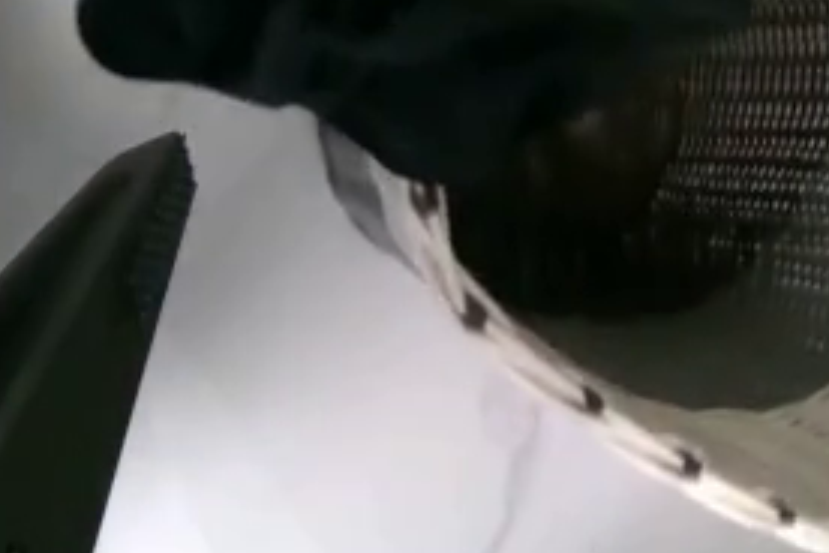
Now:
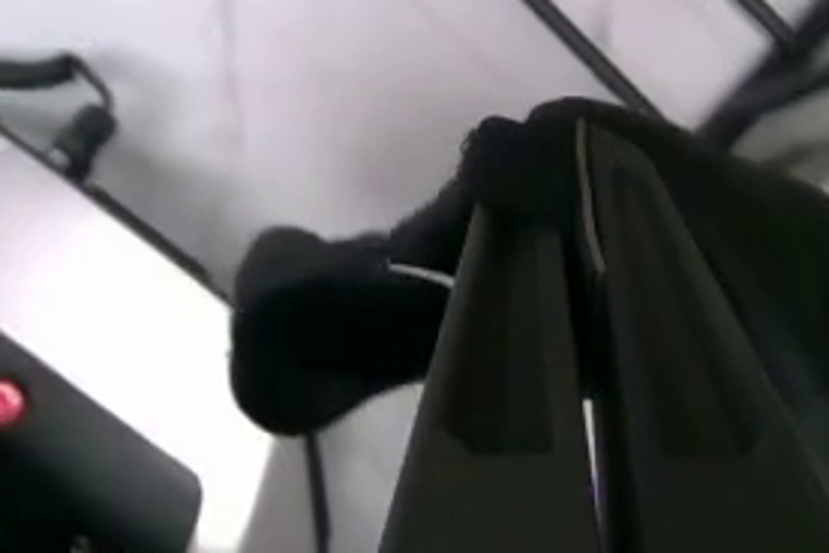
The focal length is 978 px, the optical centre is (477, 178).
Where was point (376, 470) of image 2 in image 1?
out of view
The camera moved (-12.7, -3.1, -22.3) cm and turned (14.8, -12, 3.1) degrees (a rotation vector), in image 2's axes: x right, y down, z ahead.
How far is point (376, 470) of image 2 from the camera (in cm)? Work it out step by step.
Match in image 1: out of view, so can't triangulate
Depth ≈ 83.9 cm
